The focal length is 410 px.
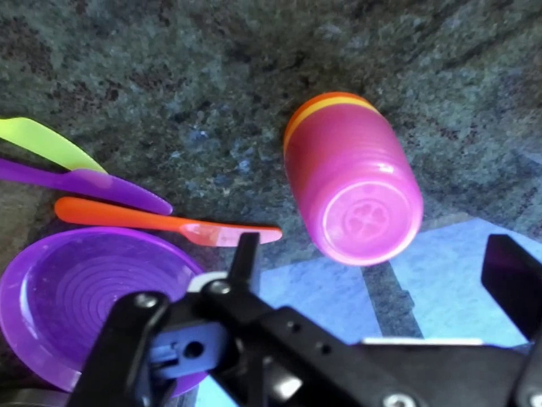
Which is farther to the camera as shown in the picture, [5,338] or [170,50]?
[5,338]

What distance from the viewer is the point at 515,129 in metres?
0.30

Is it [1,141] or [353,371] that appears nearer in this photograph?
[353,371]

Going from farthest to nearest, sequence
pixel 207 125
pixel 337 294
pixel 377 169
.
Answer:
pixel 337 294, pixel 207 125, pixel 377 169

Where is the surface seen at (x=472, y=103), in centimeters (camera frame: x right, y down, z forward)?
(14.5, -7.2, 29.1)

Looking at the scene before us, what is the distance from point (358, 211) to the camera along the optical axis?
0.20 m

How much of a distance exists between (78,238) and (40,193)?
43 millimetres

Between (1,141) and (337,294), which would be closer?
(1,141)

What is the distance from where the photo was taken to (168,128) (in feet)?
0.99

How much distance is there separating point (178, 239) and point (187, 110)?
0.345 ft

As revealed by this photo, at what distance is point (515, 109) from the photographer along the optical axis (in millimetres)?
292

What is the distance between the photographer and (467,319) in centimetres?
37.7

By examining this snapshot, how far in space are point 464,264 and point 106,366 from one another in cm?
33.2

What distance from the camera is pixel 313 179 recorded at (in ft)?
0.70

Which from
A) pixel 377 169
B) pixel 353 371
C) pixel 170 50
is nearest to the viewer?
pixel 353 371

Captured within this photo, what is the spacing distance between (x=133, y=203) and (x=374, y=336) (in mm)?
247

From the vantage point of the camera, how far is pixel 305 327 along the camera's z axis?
0.09 metres

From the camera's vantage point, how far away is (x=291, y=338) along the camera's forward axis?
87mm

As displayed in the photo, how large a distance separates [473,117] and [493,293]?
0.614 feet

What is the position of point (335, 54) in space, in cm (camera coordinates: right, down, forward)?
(4.3, -10.0, 27.8)

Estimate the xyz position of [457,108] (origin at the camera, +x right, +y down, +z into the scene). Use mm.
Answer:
(135, -69, 292)

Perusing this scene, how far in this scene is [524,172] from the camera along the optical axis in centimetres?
31.3

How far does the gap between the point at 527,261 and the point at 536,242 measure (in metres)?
0.26
